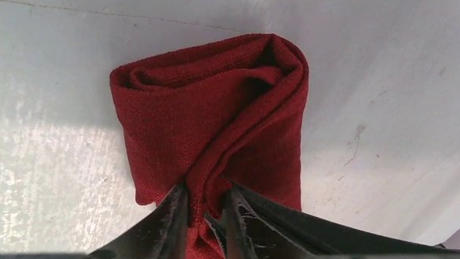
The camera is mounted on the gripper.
end effector approach offset of the dark red napkin seen at (210, 98) (centimetres):
1.7
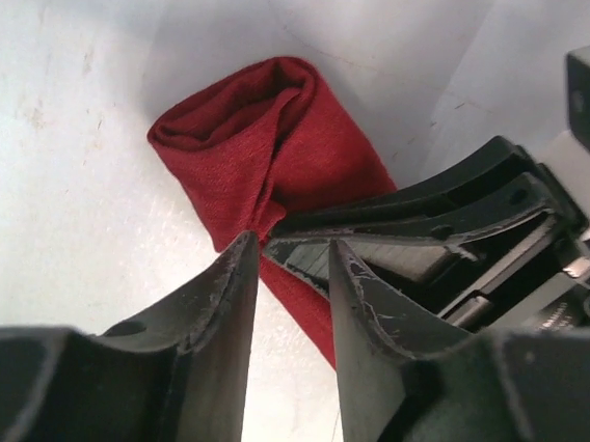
end effector approach offset of the dark red napkin seen at (267, 154) (centimetres):
4.7
